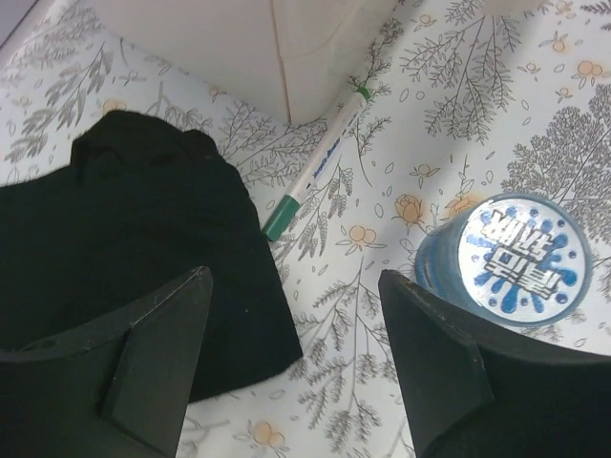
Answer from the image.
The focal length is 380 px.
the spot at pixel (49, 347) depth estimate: 7.1 cm
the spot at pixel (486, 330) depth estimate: 8.6 cm
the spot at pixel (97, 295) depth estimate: 23.1 cm
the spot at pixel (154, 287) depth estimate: 22.9 cm
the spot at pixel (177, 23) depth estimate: 22.1 cm
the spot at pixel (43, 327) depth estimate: 22.9 cm
